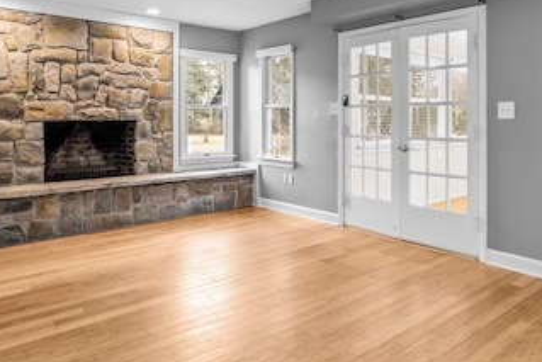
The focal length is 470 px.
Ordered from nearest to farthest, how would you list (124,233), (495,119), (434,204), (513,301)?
(513,301) → (495,119) → (434,204) → (124,233)

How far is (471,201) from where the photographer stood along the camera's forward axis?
3755mm

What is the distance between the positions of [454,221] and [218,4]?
336cm

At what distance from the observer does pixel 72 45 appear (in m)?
5.55

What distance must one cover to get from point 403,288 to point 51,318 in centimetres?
220

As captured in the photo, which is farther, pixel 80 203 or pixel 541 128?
pixel 80 203

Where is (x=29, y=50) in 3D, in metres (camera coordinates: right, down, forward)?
(-2.45, -1.41, 5.37)

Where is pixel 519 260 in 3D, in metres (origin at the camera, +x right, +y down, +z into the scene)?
(1.94, 0.63, 3.44)

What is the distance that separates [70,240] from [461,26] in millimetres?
4300

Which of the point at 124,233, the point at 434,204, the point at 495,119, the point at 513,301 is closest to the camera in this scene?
the point at 513,301

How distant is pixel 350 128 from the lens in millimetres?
5001

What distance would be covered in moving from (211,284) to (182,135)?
3.14m

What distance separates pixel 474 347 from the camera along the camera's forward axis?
2.41 m

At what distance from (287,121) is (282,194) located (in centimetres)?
94

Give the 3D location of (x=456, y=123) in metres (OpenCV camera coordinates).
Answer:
(1.61, -0.50, 3.80)

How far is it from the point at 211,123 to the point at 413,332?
183 inches

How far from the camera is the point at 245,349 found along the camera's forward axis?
2.63m

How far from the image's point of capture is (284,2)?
4907 millimetres

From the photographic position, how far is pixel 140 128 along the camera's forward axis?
6.06 metres

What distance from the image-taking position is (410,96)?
4198mm

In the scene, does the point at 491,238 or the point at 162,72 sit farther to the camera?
the point at 162,72

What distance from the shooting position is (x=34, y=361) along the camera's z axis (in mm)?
2730

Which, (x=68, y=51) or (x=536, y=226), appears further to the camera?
(x=68, y=51)
